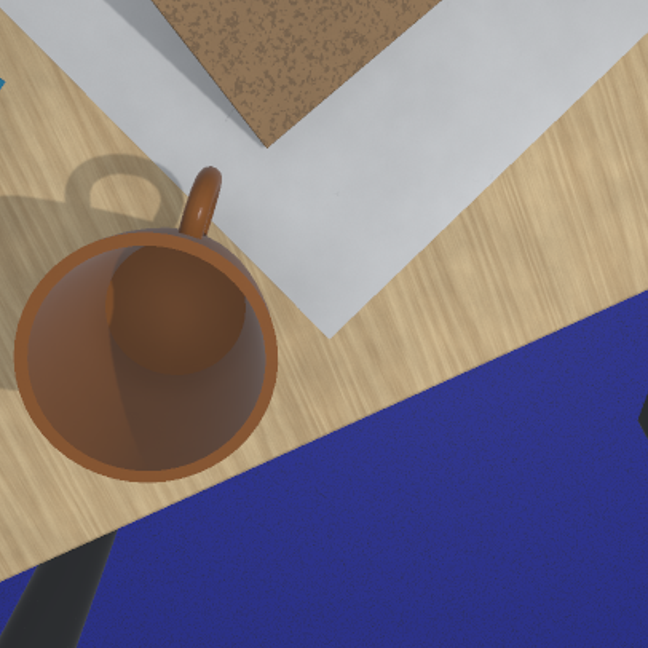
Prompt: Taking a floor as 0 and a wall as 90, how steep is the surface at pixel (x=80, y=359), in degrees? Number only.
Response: 86

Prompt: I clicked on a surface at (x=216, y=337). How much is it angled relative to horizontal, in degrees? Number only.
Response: 0

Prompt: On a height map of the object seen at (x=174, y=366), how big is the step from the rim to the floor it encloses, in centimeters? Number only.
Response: 11.4

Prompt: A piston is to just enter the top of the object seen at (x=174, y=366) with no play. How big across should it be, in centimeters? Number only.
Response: 8.8

